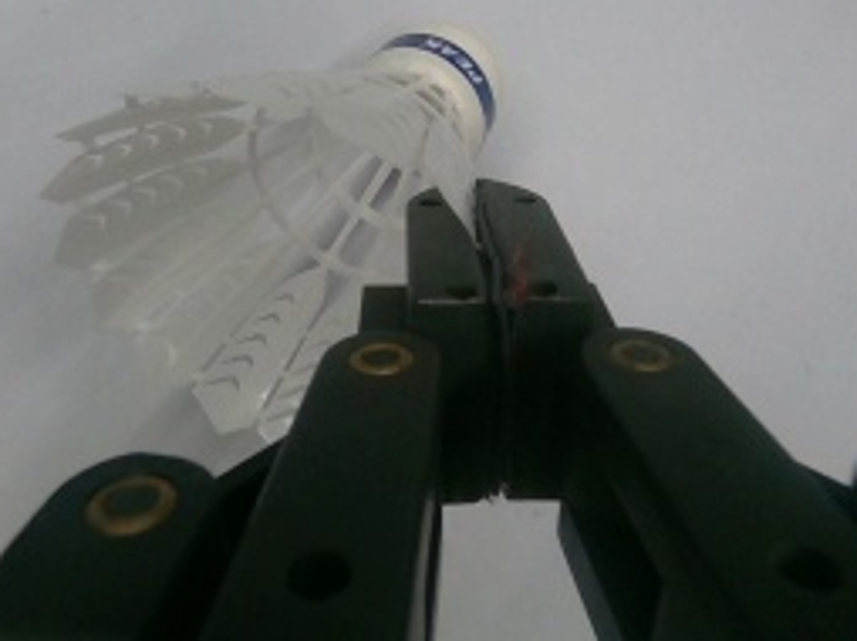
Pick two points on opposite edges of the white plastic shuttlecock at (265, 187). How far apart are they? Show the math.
True size ≈ 8.1 cm
Opposite edges: (128, 329), (415, 34)
Size in the image = √((415 − 128)² + (329 − 34)²) = 412 px
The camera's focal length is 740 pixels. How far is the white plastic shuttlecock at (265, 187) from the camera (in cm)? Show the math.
Depth = focal length × true size / size in the image = 740 × 8.1 / 412 = 14.5 cm
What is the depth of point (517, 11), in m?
0.171
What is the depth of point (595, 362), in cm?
7.9
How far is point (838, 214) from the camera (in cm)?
18.5
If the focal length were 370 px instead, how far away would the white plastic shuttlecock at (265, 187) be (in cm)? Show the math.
Depth = focal length × true size / size in the image = 370 × 8.1 / 412 = 7.3 cm
